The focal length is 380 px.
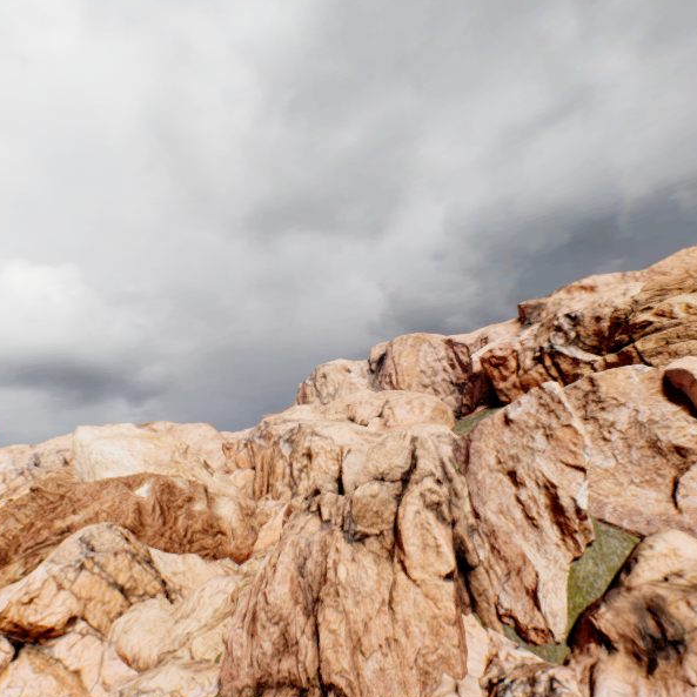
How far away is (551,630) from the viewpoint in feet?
38.6

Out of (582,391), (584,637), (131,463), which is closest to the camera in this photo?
(584,637)

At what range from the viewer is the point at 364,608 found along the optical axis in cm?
1411

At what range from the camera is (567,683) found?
10019mm

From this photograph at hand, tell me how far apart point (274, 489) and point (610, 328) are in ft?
184

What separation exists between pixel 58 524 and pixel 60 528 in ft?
1.35

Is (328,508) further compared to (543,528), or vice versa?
(328,508)

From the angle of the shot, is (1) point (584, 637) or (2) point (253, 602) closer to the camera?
(1) point (584, 637)

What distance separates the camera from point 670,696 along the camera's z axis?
859cm

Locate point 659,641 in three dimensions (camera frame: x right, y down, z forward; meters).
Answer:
(7.90, 7.45, 9.59)

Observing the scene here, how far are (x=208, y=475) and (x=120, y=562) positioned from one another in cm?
2055

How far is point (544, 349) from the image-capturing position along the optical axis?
6449cm

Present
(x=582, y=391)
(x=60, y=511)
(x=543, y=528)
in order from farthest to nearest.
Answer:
(x=60, y=511) → (x=582, y=391) → (x=543, y=528)

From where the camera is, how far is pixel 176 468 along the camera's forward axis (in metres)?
48.8

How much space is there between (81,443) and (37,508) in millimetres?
16586

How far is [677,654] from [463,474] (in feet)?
27.9

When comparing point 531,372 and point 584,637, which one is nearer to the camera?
point 584,637

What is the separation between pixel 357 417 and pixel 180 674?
204ft

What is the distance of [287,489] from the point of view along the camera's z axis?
6134 cm

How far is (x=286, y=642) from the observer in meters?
15.1

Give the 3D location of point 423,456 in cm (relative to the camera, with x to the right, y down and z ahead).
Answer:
(337, 490, 1687)

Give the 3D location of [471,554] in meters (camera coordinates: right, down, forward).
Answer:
(4.69, 7.86, 14.34)

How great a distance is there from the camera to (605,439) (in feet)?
50.1
